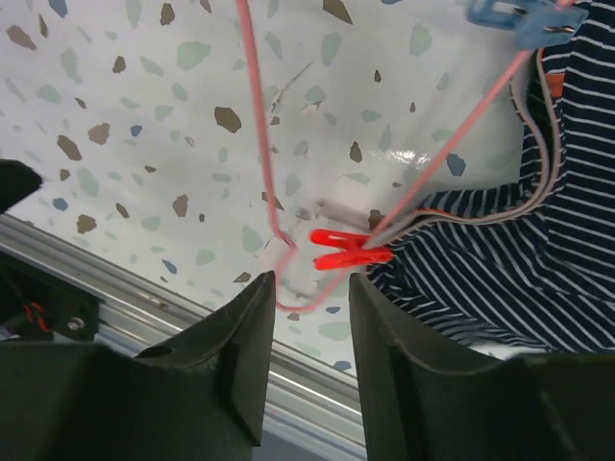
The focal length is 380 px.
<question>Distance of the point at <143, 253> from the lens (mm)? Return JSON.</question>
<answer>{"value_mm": 313}</answer>
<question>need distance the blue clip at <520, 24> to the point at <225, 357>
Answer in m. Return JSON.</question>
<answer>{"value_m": 0.178}</answer>
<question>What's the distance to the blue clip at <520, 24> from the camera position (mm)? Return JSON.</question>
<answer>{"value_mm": 160}</answer>
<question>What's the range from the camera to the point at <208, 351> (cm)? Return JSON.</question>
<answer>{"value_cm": 7.3}</answer>
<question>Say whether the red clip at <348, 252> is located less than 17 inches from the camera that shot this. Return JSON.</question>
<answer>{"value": true}</answer>
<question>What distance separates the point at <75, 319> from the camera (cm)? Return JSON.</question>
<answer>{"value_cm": 36.6}</answer>
